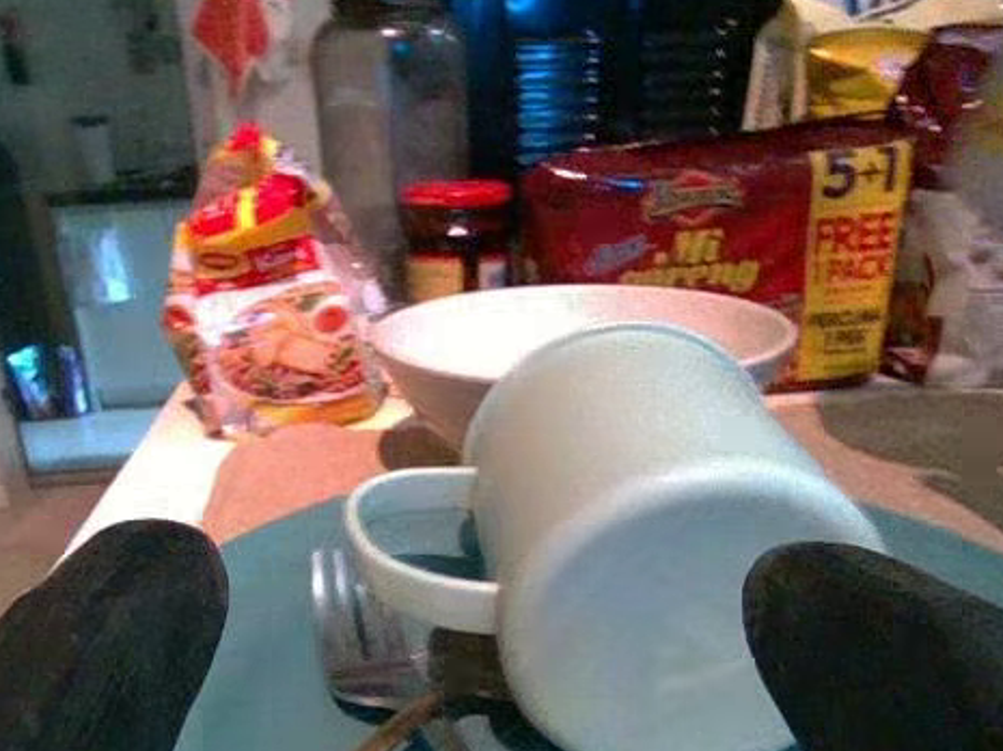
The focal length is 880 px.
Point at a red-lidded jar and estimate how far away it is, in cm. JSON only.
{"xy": [456, 231], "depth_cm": 46.4}
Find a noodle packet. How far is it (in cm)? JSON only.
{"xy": [264, 313], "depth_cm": 41.5}
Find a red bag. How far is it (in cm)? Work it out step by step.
Position in the image: (715, 208)
Opposite edges: (528, 266), (898, 250)
Span in the image = √((898 − 528)² + (266 − 250)²) = 370 px
Real span ≈ 17.9 cm
Depth = focal length × real span / span in the image = 880 × 17.9 / 370 = 42.6 cm
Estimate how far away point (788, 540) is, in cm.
15.8
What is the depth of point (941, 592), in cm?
7.9
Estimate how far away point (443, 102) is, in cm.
50.0
